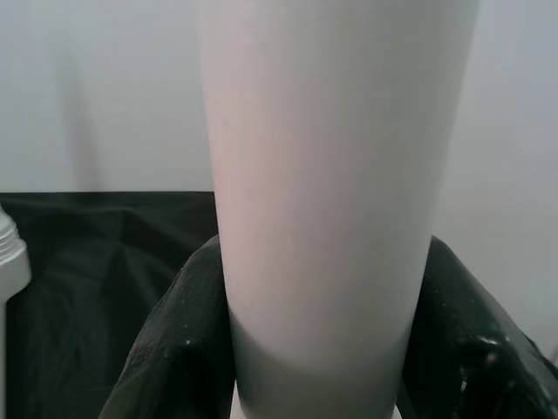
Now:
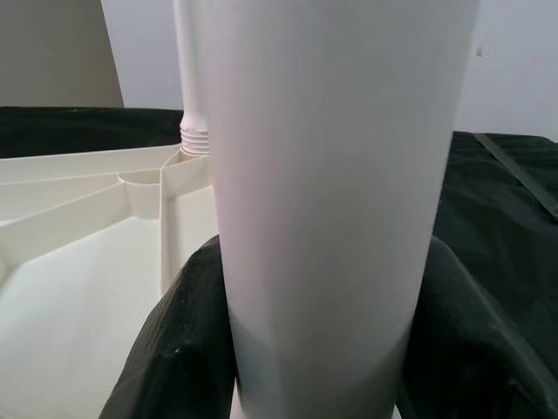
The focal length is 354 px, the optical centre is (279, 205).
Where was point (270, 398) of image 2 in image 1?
moved
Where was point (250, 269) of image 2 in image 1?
moved
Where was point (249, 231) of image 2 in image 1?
moved
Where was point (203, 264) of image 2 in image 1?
on the gripper
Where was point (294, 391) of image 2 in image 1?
moved
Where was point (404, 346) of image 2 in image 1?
on the gripper
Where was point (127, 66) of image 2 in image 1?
out of view
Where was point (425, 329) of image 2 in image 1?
on the gripper
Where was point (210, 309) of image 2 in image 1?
on the gripper
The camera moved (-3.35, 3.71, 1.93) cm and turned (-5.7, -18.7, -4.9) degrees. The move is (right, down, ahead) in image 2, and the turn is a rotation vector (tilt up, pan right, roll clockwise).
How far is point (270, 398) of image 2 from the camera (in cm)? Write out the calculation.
Same point in image 1: it moved, so can't triangulate
Estimated depth ~ 6.4 cm
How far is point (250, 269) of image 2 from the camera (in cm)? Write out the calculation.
Same point in image 1: it moved, so can't triangulate
Estimated depth ~ 5.7 cm
